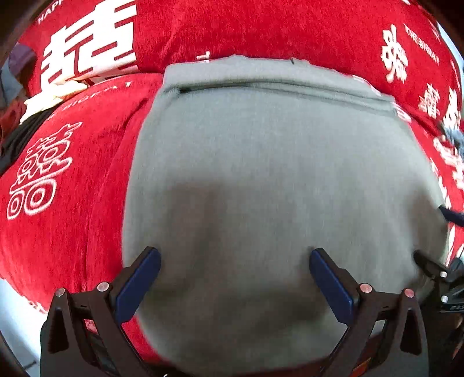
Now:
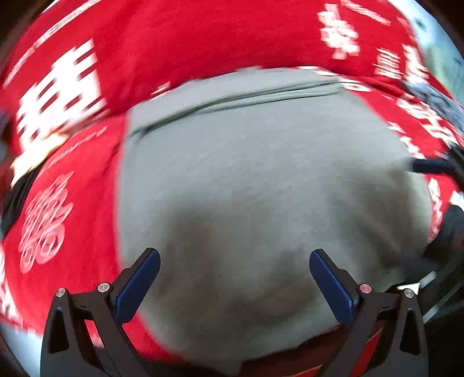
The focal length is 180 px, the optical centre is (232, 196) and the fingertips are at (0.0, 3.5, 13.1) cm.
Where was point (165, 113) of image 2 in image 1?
[210, 78]
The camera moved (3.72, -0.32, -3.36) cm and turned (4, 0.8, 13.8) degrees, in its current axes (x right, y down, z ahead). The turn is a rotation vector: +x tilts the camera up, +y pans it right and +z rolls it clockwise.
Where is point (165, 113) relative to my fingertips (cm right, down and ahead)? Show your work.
In image 1: (210, 78)
Lens distortion: too large to triangulate
Depth by eye ≈ 26.4 cm
Right of the camera ≈ -11.2 cm
Down from the camera ≈ -14.0 cm
Offset = (right, down, depth) - fingertips = (-11.2, -14.0, 26.4) - (0.0, 3.5, 13.1) = (-11.2, -17.5, 13.3) cm
Would the fingertips close on that exact spot? no
